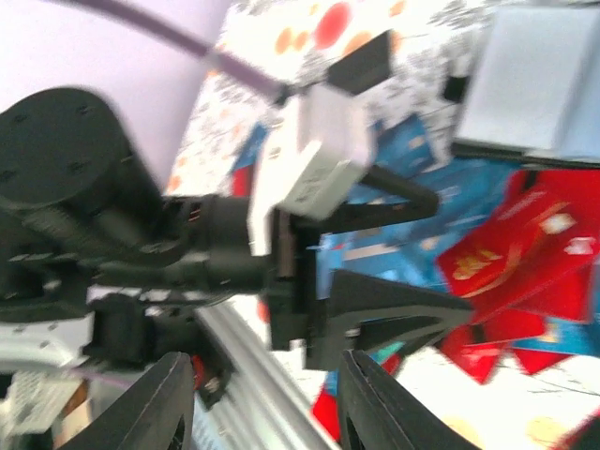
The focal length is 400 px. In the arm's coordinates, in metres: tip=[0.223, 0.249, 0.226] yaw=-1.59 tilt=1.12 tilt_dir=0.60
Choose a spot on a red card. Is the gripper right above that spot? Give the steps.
Red card: pixel (474, 358)
Spot straight below the gripper: (577, 379)
Offset right in the image ≈ -0.051 m
Offset up in the image ≈ 0.014 m
Image right, in the arm's axes = (cos(yaw), sin(yaw)) = (cos(-1.59), sin(-1.59)) = (-0.019, -1.000)
Image up, in the arm's axes = (-sin(yaw), cos(yaw)) = (1.000, -0.019)
Move = offset right · image right + offset up · image up = -0.051 · (-0.019, -1.000) + 0.014 · (1.000, -0.019) = (0.015, 0.051) m
Target = tip + move = (0.223, 0.249) + (0.015, 0.051) = (0.238, 0.300) m
Length of the move = √(0.015² + 0.051²) = 0.053 m
Lined up (within 0.02 m)? 0.053 ≥ 0.02, so no
